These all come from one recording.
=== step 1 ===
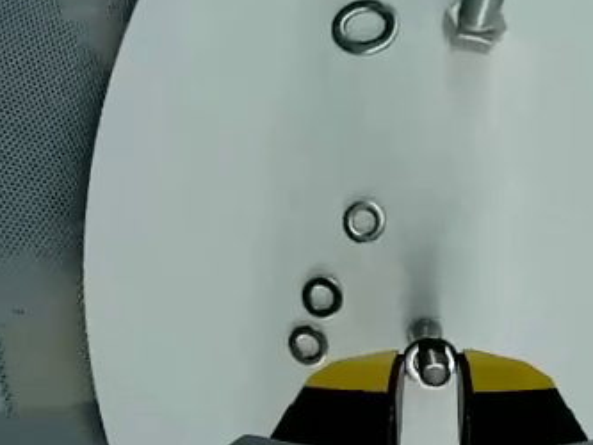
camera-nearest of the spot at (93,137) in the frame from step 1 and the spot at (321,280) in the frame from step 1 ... spot at (321,280) in the frame from step 1
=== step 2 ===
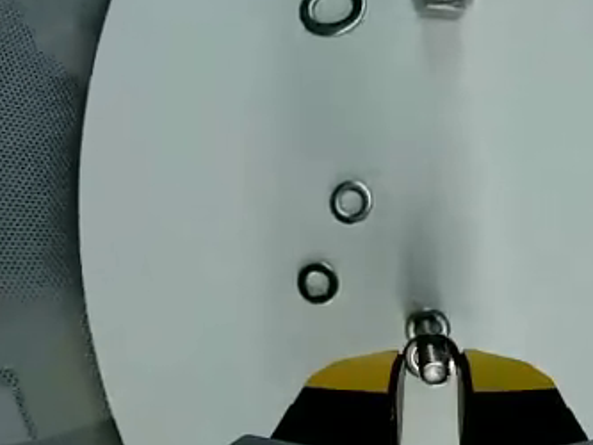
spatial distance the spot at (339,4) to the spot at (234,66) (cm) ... 6.6
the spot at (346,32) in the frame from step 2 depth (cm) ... 17.5
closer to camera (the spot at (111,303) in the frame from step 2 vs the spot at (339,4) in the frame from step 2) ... spot at (339,4) in the frame from step 2
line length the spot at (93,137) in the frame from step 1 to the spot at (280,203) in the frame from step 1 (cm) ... 16.7
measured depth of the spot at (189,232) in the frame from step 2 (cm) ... 19.6
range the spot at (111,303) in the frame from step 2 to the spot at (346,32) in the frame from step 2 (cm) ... 20.8
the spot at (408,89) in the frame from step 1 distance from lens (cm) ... 17.1
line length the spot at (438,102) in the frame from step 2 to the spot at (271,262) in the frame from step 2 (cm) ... 11.1
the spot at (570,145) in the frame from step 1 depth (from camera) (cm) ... 14.6
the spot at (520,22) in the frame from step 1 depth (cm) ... 15.6
